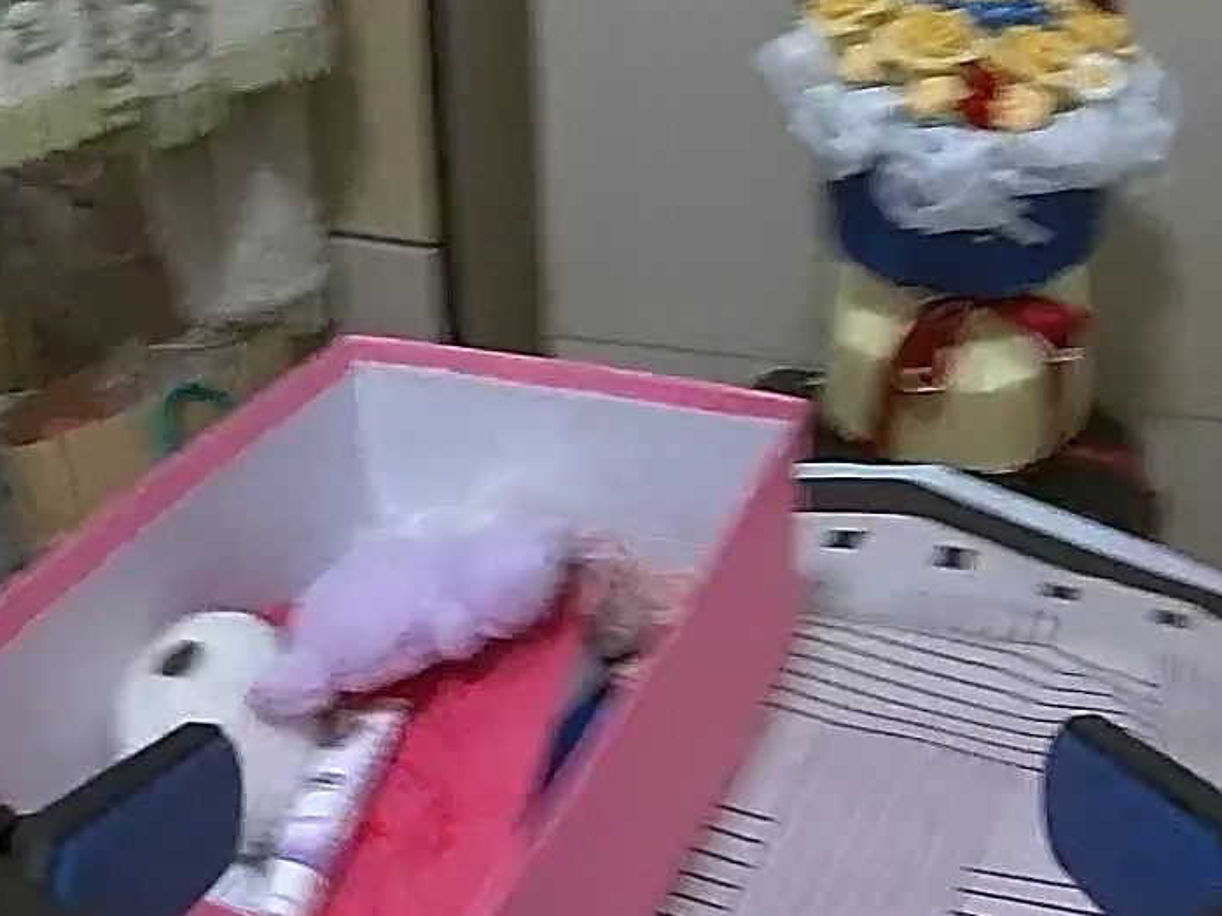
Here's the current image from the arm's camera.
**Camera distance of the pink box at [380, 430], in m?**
approx. 0.568 m

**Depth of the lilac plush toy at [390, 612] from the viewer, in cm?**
approx. 42.4 cm

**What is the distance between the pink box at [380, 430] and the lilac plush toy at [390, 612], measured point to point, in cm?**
approx. 16.0 cm

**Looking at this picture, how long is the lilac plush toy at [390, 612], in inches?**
approx. 4.2 in

